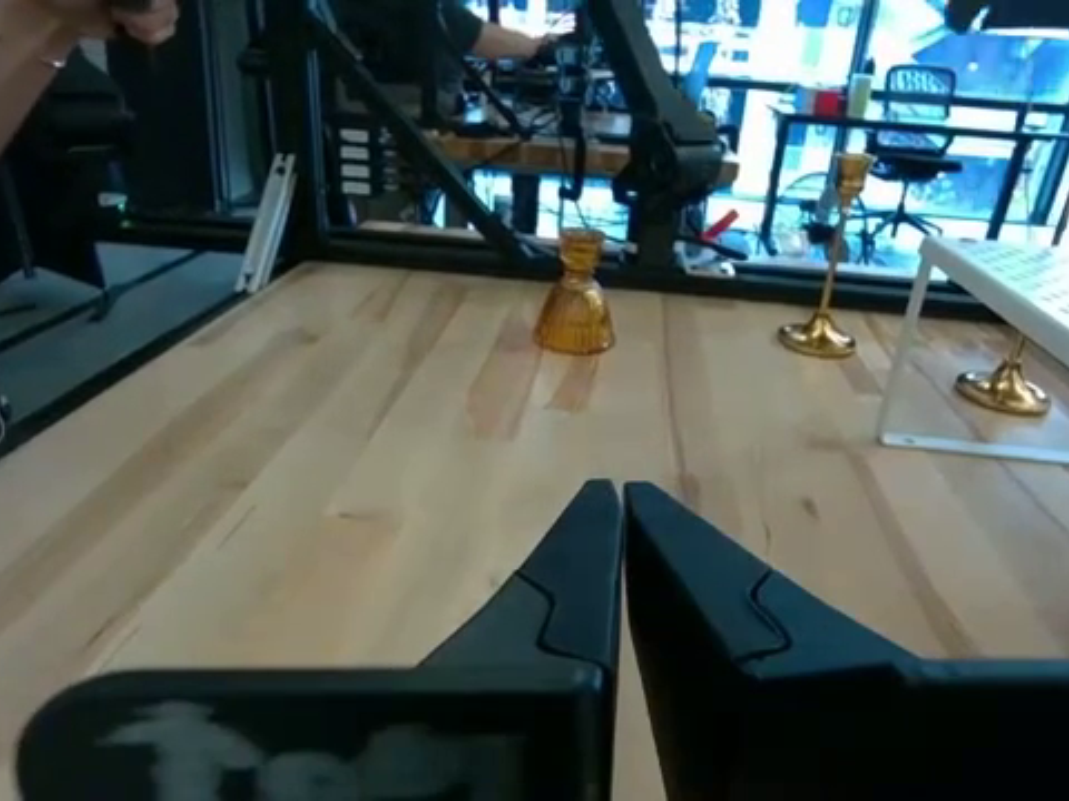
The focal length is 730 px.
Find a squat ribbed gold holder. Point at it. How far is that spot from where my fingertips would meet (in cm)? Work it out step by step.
Where the fingertips would meet: at (637, 523), depth ≈ 10.9 cm
Squat ribbed gold holder: at (573, 325), depth ≈ 58.3 cm
Forward = object depth - fingertip depth = 58.3 - 10.9 = 47.4 cm
Right of the fingertips ≈ -0.5 cm
Down from the fingertips ≈ -7.8 cm
Straight-line distance = √(forward² + right² + down²) = √(47.4² + (-0.5)² + (-7.8)²) = 48.0 cm
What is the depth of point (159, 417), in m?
0.449
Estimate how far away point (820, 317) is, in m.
0.635
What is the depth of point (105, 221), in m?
0.754
